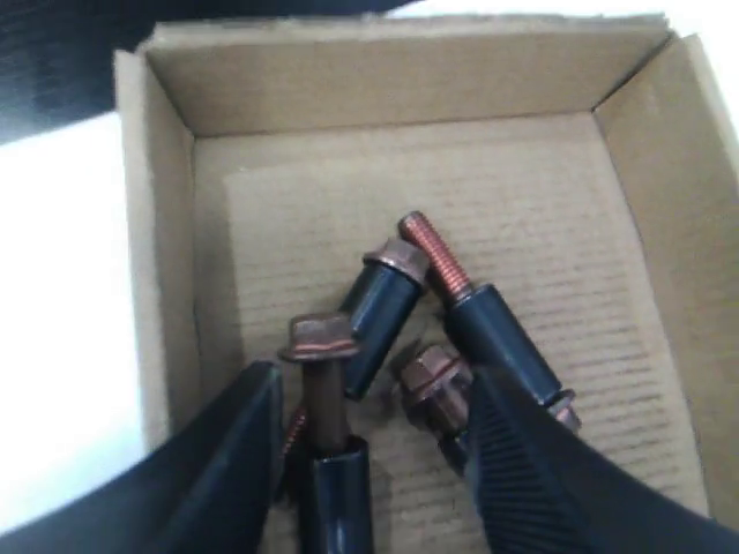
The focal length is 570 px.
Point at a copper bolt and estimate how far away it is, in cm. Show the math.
Position in the image: (417, 230)
Opposite edges: (406, 216), (463, 297)
Size in pixels = sqrt((463 - 406)^2 + (297 - 216)^2) = 99 px
Actual size ≈ 3.1 cm
Distance = focal length * actual size / size in pixels = 570 * 3.1 / 99 = 17.8 cm
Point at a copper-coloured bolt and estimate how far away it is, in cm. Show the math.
Position in the image: (321, 341)
Opposite edges: (308, 439), (323, 314)
Size in pixels = sqrt((323 - 308)^2 + (439 - 314)^2) = 126 px
Actual size ≈ 3.0 cm
Distance = focal length * actual size / size in pixels = 570 * 3.0 / 126 = 13.6 cm
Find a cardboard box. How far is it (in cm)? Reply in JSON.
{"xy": [566, 147], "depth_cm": 19.8}
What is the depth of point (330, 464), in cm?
13.3
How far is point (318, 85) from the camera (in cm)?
16.6
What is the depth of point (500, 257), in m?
0.18
